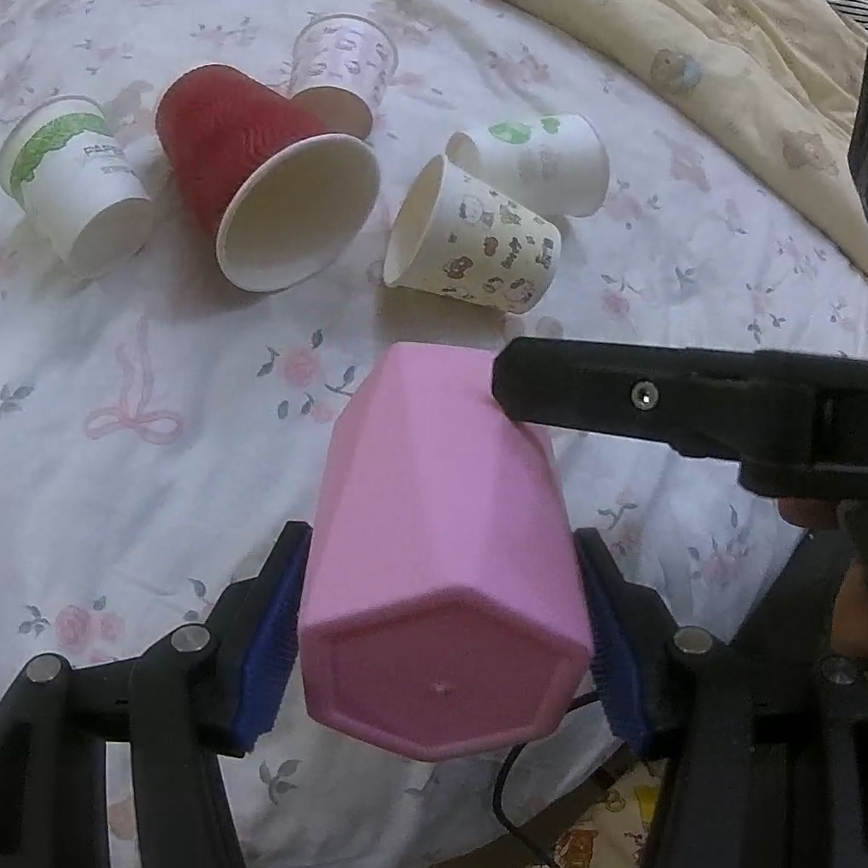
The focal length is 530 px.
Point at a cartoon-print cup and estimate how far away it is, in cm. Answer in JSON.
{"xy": [462, 241], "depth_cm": 22.6}
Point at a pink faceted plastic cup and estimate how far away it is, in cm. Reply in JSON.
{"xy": [443, 621], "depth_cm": 7.5}
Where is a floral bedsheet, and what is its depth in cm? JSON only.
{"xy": [67, 461], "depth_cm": 18.9}
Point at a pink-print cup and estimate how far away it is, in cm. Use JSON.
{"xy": [343, 55], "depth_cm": 24.7}
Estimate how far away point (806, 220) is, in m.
0.400
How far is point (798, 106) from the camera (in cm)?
39.5
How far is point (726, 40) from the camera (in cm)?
44.8
